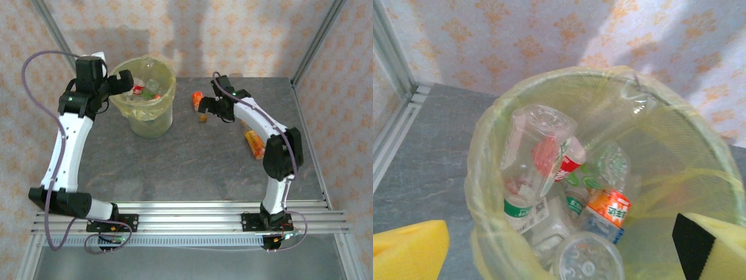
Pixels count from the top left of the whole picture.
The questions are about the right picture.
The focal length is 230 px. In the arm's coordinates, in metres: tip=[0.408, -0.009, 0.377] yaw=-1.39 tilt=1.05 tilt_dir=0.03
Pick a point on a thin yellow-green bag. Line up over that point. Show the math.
Thin yellow-green bag: pixel (489, 140)
Where the gripper would land: (531, 252)
Error right in the picture ≈ -0.042 m
Error up in the picture ≈ 0.087 m
Picture right, in the arm's axes = (cos(yaw), sin(yaw)) = (cos(-1.39), sin(-1.39)) = (0.180, -0.984)
Picture up, in the arm's axes = (-sin(yaw), cos(yaw)) = (0.984, 0.180)
Move = error right × picture right + error up × picture up = -0.042 × (0.180, -0.984) + 0.087 × (0.984, 0.180) = (0.078, 0.057) m
Goal = tip + move = (0.408, -0.009) + (0.078, 0.057) = (0.486, 0.048) m
Length of the move = √(0.078² + 0.057²) = 0.097 m
Lined up to begin with (within 0.02 m)? 0.097 ≥ 0.02, so no
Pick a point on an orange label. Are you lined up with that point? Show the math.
Orange label: pixel (607, 207)
Where the gripper would land: (531, 252)
Error right in the picture ≈ 0.121 m
Error up in the picture ≈ 0.078 m
Picture right, in the arm's axes = (cos(yaw), sin(yaw)) = (cos(-1.39), sin(-1.39)) = (0.180, -0.984)
Picture up, in the arm's axes = (-sin(yaw), cos(yaw)) = (0.984, 0.180)
Move = error right × picture right + error up × picture up = 0.121 × (0.180, -0.984) + 0.078 × (0.984, 0.180) = (0.099, -0.105) m
Goal = tip + move = (0.408, -0.009) + (0.099, -0.105) = (0.507, -0.114) m
Length of the move = √(0.099² + (-0.105)²) = 0.144 m
Lined up (within 0.02 m)? 0.144 ≥ 0.02, so no
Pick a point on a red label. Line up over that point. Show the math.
Red label: pixel (567, 167)
Where the gripper would land: (531, 252)
Error right in the picture ≈ 0.051 m
Error up in the picture ≈ 0.112 m
Picture right, in the arm's axes = (cos(yaw), sin(yaw)) = (cos(-1.39), sin(-1.39)) = (0.180, -0.984)
Picture up, in the arm's axes = (-sin(yaw), cos(yaw)) = (0.984, 0.180)
Move = error right × picture right + error up × picture up = 0.051 × (0.180, -0.984) + 0.112 × (0.984, 0.180) = (0.119, -0.030) m
Goal = tip + move = (0.408, -0.009) + (0.119, -0.030) = (0.527, -0.039) m
Length of the move = √(0.119² + (-0.030)²) = 0.123 m
Lined up to begin with (within 0.02 m)? 0.123 ≥ 0.02, so no
